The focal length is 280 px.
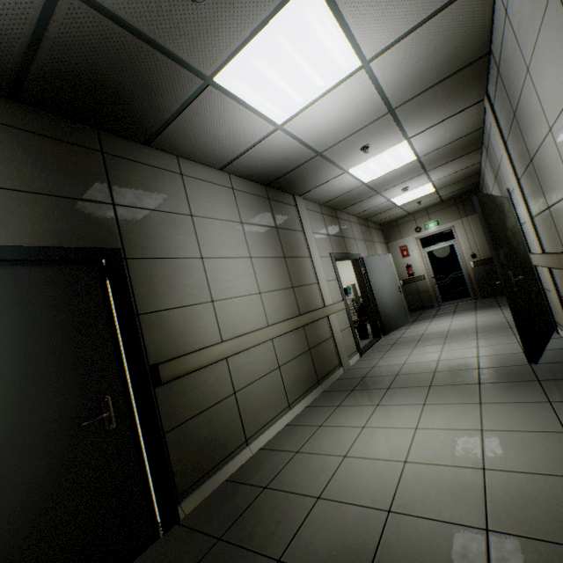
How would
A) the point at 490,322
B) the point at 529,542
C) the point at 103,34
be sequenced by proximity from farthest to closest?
the point at 490,322 → the point at 103,34 → the point at 529,542

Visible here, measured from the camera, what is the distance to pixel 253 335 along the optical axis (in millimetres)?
3299

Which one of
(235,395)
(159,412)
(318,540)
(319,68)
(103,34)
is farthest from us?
(235,395)

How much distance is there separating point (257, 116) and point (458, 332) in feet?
17.2

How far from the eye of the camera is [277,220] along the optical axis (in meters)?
4.52

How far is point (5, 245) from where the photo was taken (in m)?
1.77

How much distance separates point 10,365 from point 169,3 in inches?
92.3

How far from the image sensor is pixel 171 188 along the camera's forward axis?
298 centimetres

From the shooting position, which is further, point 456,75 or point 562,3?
point 456,75

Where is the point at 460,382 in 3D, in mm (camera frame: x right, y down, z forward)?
(2068, 1164, 3252)

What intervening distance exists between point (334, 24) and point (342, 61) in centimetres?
38

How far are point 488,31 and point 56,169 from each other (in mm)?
3882

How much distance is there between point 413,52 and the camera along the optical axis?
8.41 feet

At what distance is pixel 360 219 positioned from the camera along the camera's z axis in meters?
8.26

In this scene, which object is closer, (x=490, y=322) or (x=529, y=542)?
(x=529, y=542)

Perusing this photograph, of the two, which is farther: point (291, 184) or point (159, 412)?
point (291, 184)

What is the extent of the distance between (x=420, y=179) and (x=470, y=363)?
4244 mm

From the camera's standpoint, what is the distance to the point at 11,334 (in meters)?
1.69

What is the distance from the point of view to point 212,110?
2609 millimetres

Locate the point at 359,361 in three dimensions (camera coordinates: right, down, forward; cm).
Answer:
(148, 151, 535)

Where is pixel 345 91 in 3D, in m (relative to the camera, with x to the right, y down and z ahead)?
(0.64, -1.91, 2.83)

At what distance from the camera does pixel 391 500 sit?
179 cm

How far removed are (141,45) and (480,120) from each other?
467 cm
